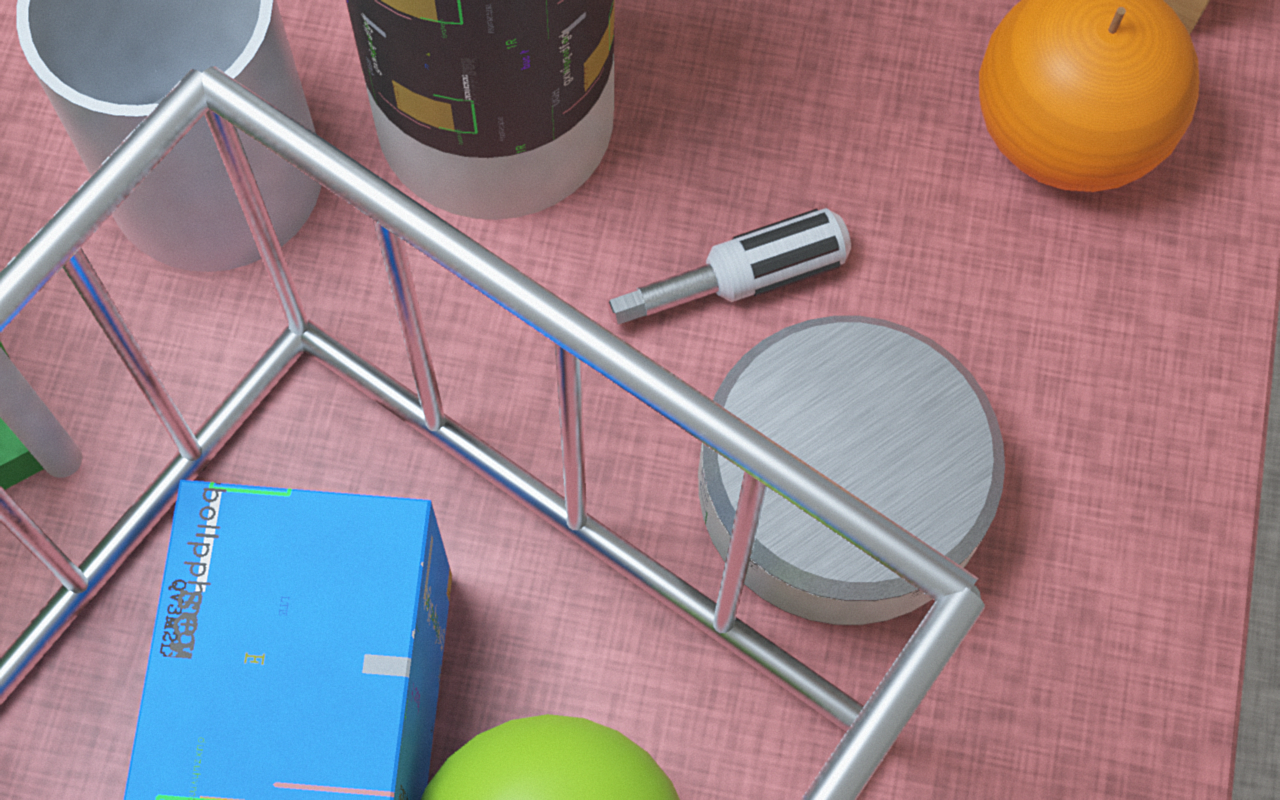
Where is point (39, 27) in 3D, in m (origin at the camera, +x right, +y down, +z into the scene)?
(-0.163, -0.101, 0.507)

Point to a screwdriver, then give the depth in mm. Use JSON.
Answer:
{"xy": [747, 265], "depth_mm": 559}

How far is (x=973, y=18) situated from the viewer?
61.2 cm

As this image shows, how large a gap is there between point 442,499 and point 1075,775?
197mm

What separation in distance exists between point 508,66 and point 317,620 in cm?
15.6

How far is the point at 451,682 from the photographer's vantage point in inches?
20.85

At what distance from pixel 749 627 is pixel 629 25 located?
0.677 feet

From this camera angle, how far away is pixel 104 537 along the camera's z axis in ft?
1.753

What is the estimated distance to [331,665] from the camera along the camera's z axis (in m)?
0.459

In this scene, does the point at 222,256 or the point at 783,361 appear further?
the point at 222,256

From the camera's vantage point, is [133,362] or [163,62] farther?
[163,62]

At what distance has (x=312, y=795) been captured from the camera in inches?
17.60

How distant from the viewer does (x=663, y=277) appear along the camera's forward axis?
577 millimetres

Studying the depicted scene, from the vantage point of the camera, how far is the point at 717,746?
0.524 metres

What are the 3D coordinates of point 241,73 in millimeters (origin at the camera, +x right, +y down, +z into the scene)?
(-105, -86, 492)

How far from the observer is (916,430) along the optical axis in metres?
0.522

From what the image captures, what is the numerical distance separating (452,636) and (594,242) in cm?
13.2

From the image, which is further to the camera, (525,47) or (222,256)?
(222,256)
